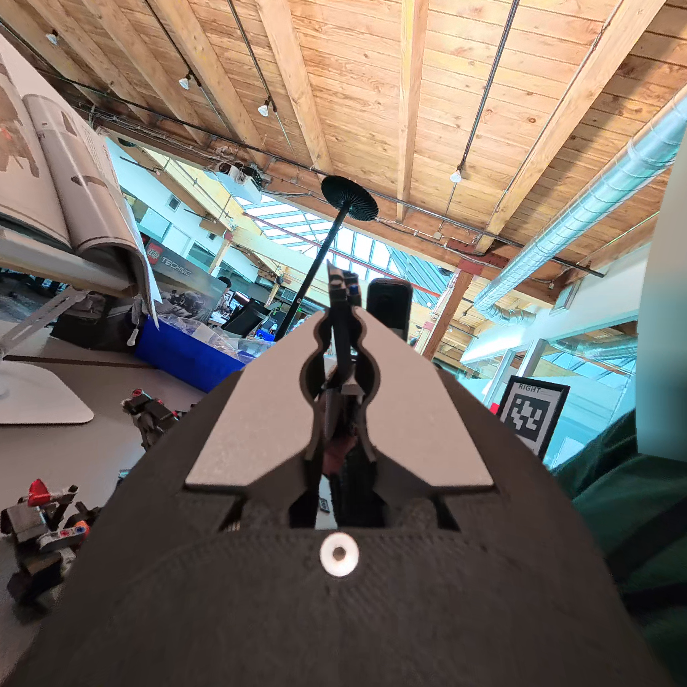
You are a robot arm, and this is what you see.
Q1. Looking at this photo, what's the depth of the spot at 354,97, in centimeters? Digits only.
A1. 317.3

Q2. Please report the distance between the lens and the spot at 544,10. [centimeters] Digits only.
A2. 190.5

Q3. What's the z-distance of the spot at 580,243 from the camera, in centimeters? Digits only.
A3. 363.1

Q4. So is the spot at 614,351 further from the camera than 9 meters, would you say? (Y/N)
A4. N

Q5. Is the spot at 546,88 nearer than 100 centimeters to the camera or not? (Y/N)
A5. N

